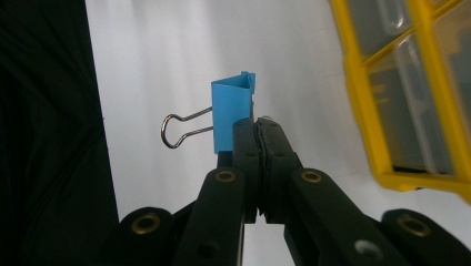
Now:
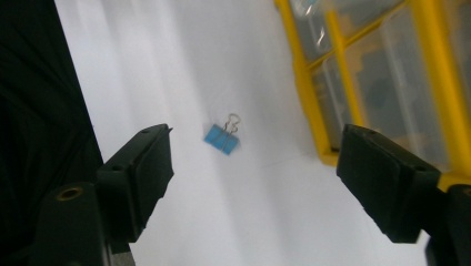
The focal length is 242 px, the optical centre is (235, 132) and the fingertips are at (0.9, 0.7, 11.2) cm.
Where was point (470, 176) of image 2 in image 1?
out of view
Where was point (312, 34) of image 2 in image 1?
[380, 9]
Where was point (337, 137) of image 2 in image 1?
[404, 154]
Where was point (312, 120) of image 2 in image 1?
[367, 129]
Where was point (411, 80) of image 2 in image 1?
out of view
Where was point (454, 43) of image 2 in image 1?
out of view
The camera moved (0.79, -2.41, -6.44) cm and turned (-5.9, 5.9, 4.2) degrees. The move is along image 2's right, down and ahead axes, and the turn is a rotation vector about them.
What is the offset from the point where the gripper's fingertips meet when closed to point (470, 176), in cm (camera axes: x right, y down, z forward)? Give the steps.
Same point in image 1: out of view, so can't triangulate
Depth ≈ 15.3 cm
Right of the camera = (x − centre x) × depth ÷ focal length = (470 − 235) × 15.3 ÷ 242 = 14.9 cm
Down from the camera = (y − centre y) × depth ÷ focal length = (176 − 132) × 15.3 ÷ 242 = 2.8 cm
Offset = (right, down, depth) − fingertips = (14.9, 2.8, 15.3) − (0.9, 0.7, 11.2) = (14.0, 2.1, 4.1) cm
Between the fingers? no
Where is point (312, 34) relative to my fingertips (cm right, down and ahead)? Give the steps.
Same point in image 1: (380, 9)
Lens distortion: small
Corrected for the turn = (380, 9) rotated by (5.9, -5.9, -4.2) degrees = (345, -26)
Shift in y = -26 − 34 = -60 px
Pixels from centre = -26 − 132 = -158 px
Depth = (focal length × move down − pixels from centre × move ahead) ÷ shift = (242 × (-2.41) − (-158) × (-6.44)) ÷ (-60) = (-583.22 − 1017.52) ÷ (-60) = -1600.74 ÷ (-60) = 26.7 cm
Right of the camera = (x − centre x) × depth ÷ focal length = (312 − 235) × 26.7 ÷ 242 = 8.5 cm
Down from the camera = (y − centre y) × depth ÷ focal length = (34 − 132) × 26.7 ÷ 242 = -10.8 cm
Offset = (right, down, depth) − fingertips = (8.5, -10.8, 26.7) − (0.9, 0.7, 11.2) = (7.6, -11.5, 15.5) cm
Between the fingers? no
